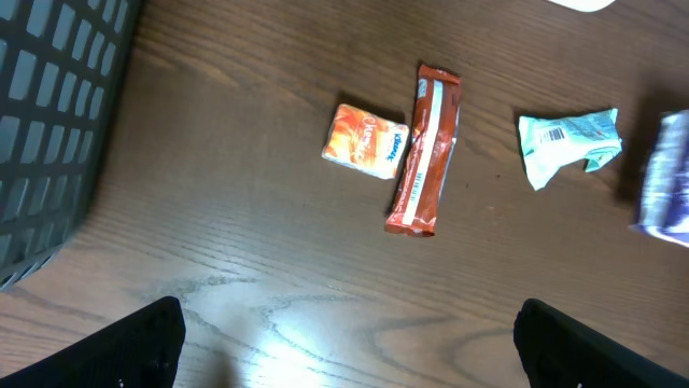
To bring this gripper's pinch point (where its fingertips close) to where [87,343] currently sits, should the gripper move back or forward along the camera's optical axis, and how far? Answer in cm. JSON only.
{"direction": "back", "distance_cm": 2.7}

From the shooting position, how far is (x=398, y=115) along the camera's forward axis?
1.205 ft

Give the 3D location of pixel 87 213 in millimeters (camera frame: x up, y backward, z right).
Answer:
(-18, -332, -249)

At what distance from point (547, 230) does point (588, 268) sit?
0.07m

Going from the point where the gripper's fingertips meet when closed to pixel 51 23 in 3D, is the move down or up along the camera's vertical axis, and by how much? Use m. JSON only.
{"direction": "up", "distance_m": 0.137}

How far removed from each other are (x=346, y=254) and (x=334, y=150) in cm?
11.2

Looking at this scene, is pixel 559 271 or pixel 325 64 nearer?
pixel 325 64

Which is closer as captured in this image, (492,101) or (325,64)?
(325,64)

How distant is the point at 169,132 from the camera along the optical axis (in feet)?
1.11

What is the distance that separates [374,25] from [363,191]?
0.561ft

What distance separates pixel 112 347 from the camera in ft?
0.23

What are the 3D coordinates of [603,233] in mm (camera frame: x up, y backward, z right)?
(-45, -409, 303)

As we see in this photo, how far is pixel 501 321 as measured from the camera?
39.8 centimetres

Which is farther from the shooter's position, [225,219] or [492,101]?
[492,101]

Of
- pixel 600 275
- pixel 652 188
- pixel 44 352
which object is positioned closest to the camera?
pixel 44 352

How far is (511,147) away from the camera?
0.39m

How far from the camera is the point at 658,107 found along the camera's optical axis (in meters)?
0.41

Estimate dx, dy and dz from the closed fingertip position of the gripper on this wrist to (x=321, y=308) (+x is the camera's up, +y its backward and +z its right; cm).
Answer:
(-8.6, -27.3, -2.7)

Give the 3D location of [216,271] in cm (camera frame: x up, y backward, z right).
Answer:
(-7.7, -35.2, -13.2)

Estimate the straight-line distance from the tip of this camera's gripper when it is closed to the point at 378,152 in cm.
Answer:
25.5

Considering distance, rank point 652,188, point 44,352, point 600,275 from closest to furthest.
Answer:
point 44,352 < point 652,188 < point 600,275

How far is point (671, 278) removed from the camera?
0.43 m

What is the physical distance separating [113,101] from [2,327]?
23.7 centimetres

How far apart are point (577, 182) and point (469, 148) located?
139 millimetres

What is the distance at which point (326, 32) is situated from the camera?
35.2 centimetres

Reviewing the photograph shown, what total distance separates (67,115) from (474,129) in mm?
365

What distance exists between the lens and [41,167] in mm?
236
